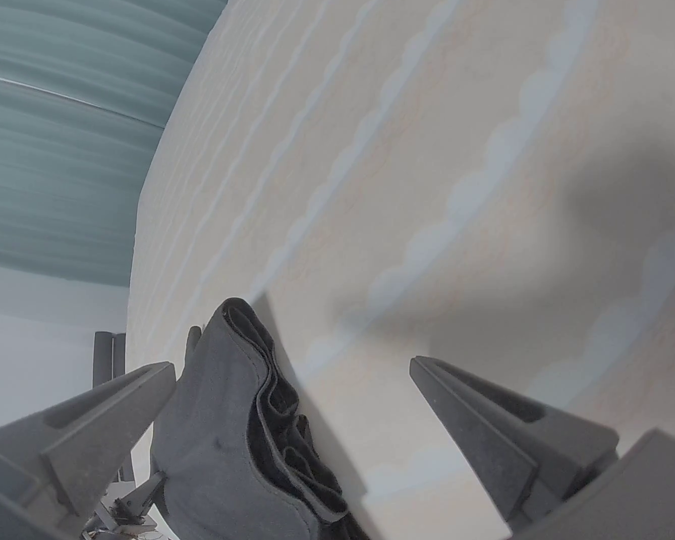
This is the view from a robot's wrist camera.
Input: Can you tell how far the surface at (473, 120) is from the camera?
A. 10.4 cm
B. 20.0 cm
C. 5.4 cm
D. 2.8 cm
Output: A. 10.4 cm
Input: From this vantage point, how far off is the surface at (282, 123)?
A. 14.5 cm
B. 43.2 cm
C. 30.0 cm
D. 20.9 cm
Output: D. 20.9 cm
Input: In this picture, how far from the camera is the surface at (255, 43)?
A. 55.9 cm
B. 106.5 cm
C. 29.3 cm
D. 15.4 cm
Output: C. 29.3 cm
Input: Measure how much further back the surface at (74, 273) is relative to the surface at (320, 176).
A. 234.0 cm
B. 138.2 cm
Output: B. 138.2 cm
